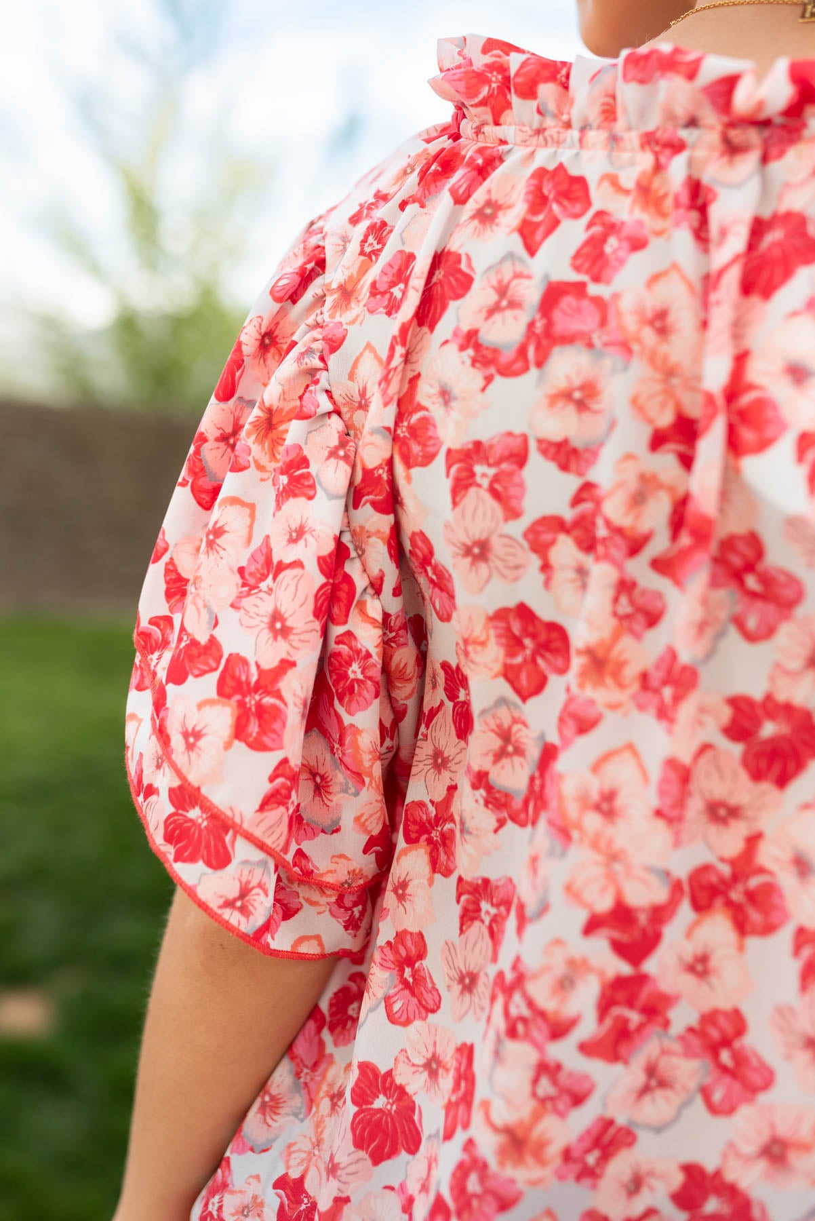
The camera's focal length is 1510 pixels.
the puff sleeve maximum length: 11.0 in
